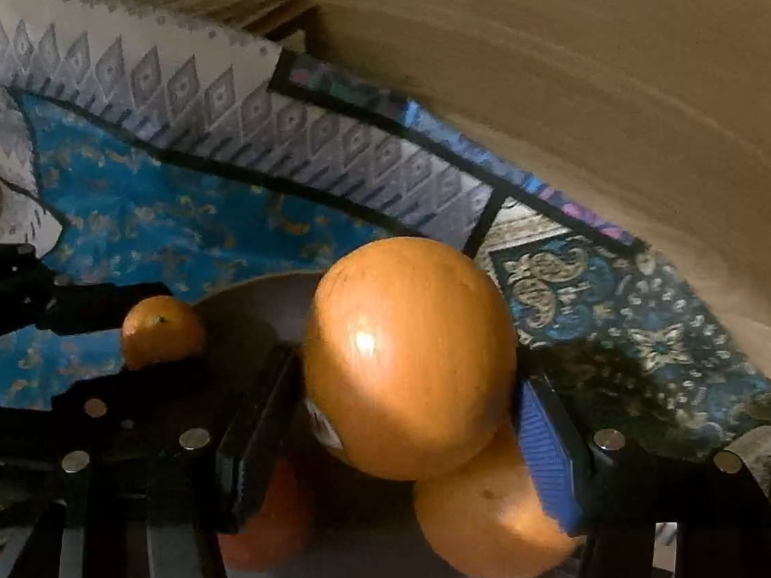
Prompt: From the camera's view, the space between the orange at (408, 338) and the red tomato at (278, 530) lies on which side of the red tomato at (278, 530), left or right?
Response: right

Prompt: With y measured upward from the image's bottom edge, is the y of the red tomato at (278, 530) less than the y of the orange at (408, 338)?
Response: yes

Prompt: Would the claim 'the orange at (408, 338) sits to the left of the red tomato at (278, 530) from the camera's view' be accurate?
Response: no

